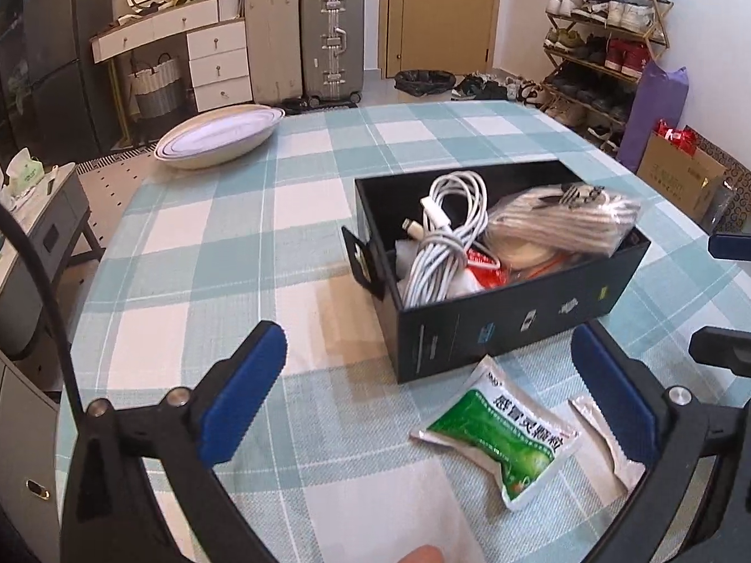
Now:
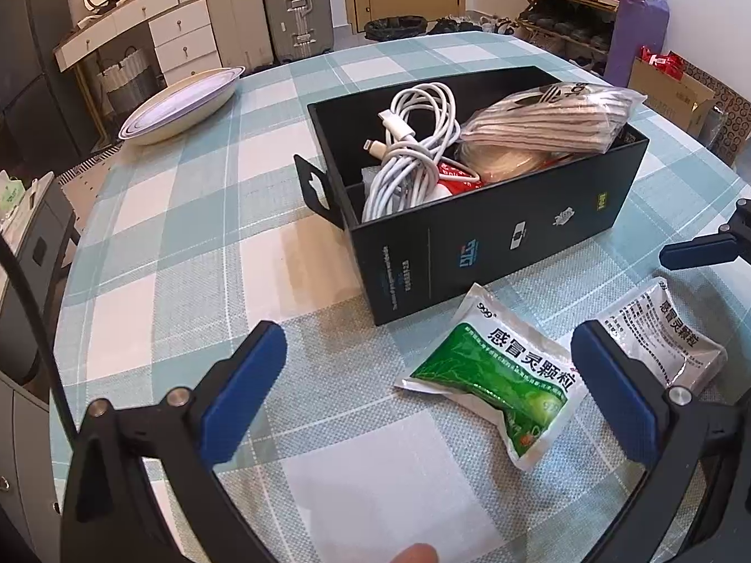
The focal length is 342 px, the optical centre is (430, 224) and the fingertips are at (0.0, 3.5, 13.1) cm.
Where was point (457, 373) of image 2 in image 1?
[466, 429]
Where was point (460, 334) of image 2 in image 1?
[471, 398]
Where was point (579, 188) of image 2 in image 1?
[585, 283]
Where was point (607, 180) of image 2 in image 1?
[610, 276]
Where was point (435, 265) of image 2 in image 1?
[457, 341]
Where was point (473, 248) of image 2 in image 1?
[490, 329]
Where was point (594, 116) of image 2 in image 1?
[605, 224]
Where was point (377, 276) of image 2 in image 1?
[410, 346]
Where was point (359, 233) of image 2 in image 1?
[405, 315]
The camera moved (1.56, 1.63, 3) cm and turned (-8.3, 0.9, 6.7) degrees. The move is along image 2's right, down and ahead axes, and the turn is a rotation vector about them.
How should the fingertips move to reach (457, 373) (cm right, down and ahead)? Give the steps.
Match in image 1: (466, 429)
Lens distortion: too large to triangulate
Estimated depth ~ 13.9 cm
Right of the camera ~ 1.2 cm
Down from the camera ~ 6.5 cm
From the fingertips = (right, down, depth) - fingertips = (1.2, 6.5, 13.9) - (0.0, 3.5, 13.1) = (1.2, 3.0, 0.8) cm
Would the fingertips close on that exact spot? no
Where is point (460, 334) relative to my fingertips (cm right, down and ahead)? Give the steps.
Match in image 1: (471, 398)
Lens distortion: too large to triangulate
Estimated depth ~ 15.8 cm
Right of the camera ~ 1.5 cm
Down from the camera ~ 5.3 cm
From the fingertips = (right, down, depth) - fingertips = (1.5, 5.3, 15.8) - (0.0, 3.5, 13.1) = (1.5, 1.8, 2.7) cm
Would the fingertips close on that exact spot? no
